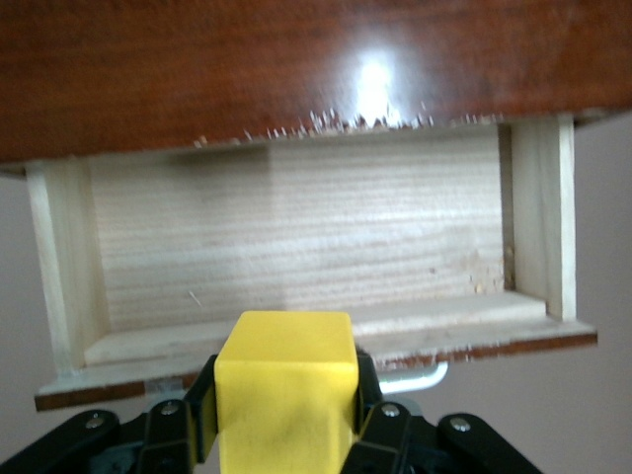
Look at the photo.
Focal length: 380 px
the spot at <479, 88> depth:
20.9 cm
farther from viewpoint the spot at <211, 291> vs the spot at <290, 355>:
the spot at <211, 291>
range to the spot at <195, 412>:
12.1 cm
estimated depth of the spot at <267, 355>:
13.7 cm
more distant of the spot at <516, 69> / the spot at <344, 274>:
the spot at <344, 274>
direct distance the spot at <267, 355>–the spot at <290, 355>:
0.8 cm
